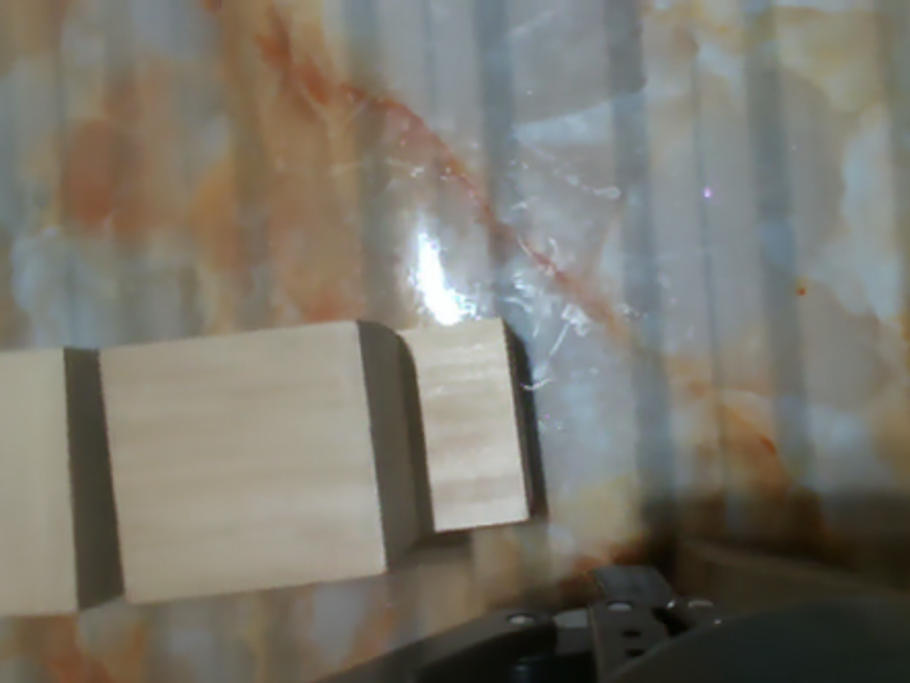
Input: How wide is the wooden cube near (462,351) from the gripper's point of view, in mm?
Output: 27
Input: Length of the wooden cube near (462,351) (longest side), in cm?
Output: 5.6
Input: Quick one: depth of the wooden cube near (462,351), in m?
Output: 0.263
